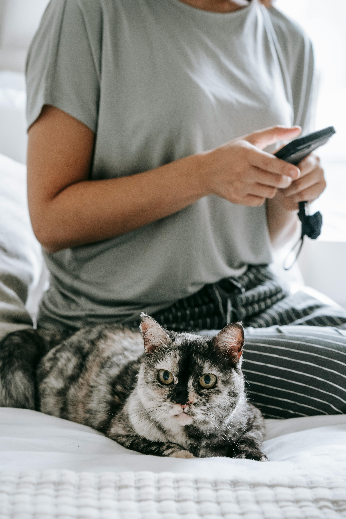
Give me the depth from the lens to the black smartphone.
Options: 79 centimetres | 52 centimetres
79 centimetres
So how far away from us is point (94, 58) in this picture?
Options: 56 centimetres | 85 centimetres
85 centimetres
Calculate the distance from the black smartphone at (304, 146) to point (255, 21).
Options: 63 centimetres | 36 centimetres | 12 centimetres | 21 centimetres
36 centimetres
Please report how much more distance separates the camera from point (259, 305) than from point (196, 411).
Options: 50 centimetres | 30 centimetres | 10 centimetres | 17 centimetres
30 centimetres
